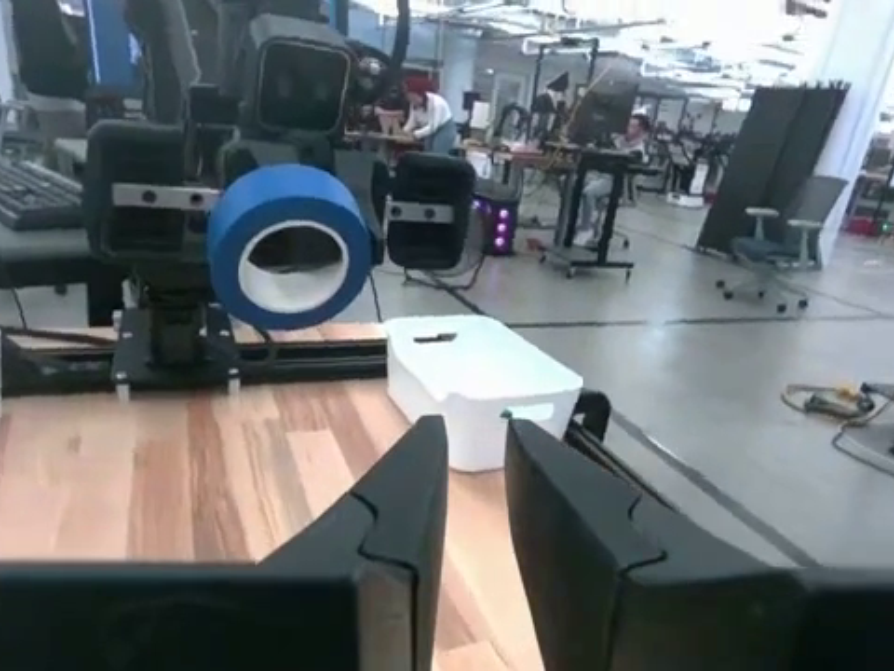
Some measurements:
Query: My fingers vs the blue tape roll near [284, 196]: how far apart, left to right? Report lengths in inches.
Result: 2.3in left
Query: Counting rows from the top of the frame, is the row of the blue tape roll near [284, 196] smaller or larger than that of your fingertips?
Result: smaller
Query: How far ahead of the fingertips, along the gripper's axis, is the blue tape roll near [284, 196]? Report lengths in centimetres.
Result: 11.9cm
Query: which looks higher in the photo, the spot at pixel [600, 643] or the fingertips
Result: the fingertips
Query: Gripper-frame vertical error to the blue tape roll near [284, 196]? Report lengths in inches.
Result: 1.1in up
